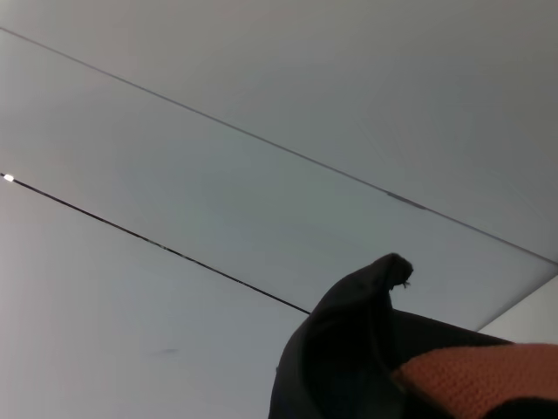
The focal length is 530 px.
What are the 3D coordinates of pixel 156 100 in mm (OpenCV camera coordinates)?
(-156, -134, 644)

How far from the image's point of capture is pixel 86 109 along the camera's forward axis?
71.0 cm

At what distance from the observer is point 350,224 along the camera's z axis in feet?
2.153

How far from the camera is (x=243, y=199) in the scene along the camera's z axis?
711 millimetres

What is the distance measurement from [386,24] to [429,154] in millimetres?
142

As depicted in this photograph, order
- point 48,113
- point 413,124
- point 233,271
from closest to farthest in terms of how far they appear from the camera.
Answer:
point 413,124 < point 48,113 < point 233,271

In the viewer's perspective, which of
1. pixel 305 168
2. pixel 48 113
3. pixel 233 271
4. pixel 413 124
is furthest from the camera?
pixel 233 271

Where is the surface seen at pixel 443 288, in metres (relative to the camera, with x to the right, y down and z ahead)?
(0.200, 0.098, 0.669)

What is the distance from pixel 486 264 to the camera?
2.007ft

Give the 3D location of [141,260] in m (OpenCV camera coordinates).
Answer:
(-0.252, 0.087, 0.931)

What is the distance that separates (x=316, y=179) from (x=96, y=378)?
0.496 metres

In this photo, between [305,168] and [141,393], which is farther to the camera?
[141,393]

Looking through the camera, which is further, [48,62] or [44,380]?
[44,380]

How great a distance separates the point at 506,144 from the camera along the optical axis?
49.6cm

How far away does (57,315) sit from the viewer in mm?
872

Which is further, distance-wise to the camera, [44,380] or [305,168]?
[44,380]

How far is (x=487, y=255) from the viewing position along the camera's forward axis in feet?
1.974

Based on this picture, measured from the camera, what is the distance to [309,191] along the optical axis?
64.5 centimetres

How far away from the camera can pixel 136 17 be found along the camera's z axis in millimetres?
565

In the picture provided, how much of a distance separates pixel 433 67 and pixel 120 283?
0.654 m

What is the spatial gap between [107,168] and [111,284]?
0.731ft

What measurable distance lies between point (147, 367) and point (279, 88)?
52.9 centimetres

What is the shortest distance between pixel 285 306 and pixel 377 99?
0.495 metres
